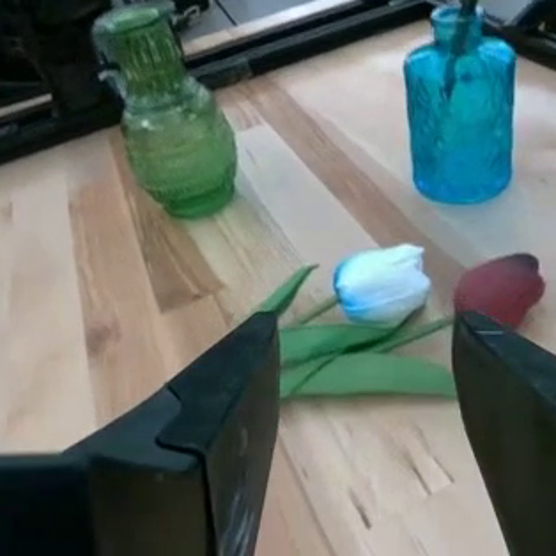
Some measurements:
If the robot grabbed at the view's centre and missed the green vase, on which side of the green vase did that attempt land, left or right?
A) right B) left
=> A
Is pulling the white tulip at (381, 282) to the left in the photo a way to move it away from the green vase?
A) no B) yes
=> A
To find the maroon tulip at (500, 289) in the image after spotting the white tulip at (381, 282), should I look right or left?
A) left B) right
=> B
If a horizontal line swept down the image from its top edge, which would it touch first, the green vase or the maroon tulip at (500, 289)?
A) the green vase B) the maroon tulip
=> A
